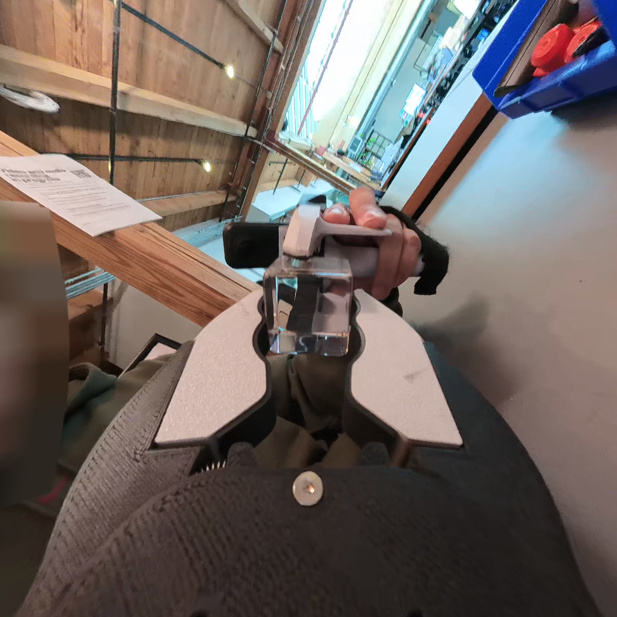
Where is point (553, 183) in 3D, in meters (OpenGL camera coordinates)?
(0.217, 0.110, -0.229)

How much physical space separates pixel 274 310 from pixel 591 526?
14.7 cm

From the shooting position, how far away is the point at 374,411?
6.9cm

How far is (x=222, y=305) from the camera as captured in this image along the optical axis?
839mm

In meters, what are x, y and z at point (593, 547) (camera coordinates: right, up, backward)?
(0.103, -0.086, -0.094)

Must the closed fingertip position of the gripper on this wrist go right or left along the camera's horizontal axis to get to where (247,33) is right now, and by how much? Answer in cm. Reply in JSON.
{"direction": "left", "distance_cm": 84.5}

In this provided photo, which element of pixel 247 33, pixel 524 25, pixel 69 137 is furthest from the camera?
pixel 247 33

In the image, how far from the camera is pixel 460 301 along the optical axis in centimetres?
26.0

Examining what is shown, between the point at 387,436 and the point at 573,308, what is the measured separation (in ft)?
0.527

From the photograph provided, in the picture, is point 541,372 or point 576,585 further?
point 541,372

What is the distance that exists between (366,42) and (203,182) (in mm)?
3925

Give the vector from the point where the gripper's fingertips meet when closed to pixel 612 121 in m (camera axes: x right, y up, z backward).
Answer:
(0.240, 0.140, -0.060)

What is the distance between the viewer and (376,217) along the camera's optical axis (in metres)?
0.144

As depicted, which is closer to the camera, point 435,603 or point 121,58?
point 435,603

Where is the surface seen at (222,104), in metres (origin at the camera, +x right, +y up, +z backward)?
(-1.296, 3.079, -3.903)

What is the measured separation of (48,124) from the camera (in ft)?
7.145

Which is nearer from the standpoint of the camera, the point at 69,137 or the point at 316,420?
the point at 316,420

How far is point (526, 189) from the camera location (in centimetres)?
26.3

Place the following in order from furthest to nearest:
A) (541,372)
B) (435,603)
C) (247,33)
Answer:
(247,33) > (541,372) > (435,603)

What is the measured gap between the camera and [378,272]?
7.98 inches

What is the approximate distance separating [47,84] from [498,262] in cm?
297.2

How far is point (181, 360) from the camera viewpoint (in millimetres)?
84

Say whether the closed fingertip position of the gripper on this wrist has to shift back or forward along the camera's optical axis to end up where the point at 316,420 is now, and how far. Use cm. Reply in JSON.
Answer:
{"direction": "forward", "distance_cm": 24.4}

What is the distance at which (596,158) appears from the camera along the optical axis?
198 millimetres

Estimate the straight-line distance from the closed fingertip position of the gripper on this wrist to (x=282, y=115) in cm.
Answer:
564.7

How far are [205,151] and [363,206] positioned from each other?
16.323 feet

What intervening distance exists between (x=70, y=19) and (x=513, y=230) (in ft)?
11.082
